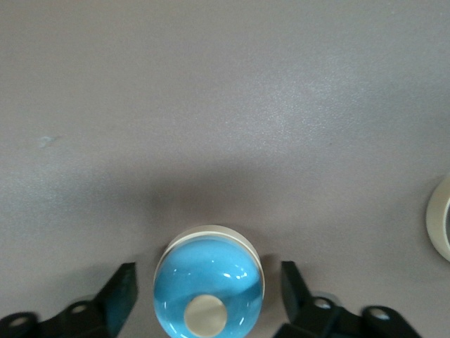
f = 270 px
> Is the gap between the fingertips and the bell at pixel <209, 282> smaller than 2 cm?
No
